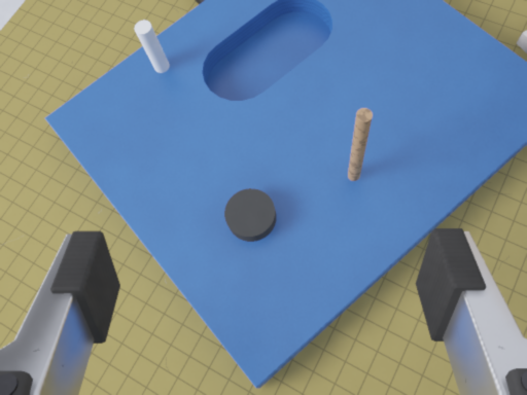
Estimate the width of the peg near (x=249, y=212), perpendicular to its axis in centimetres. 2.1
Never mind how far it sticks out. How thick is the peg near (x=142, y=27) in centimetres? 0.7
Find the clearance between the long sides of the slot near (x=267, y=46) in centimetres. 3.7
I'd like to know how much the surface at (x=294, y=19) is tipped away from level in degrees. 0
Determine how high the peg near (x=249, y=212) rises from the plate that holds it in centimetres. 0.8
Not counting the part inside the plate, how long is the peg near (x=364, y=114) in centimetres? 5.2
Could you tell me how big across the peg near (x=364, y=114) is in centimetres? 0.5
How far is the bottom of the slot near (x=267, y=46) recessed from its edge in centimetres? 1.2
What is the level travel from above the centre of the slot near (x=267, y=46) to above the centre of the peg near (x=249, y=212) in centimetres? 8.8
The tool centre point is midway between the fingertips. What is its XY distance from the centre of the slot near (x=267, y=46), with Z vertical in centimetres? 12.6
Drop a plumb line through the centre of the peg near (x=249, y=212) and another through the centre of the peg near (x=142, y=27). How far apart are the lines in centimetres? 9.2
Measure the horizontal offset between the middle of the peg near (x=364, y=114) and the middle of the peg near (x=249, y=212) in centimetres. 4.8
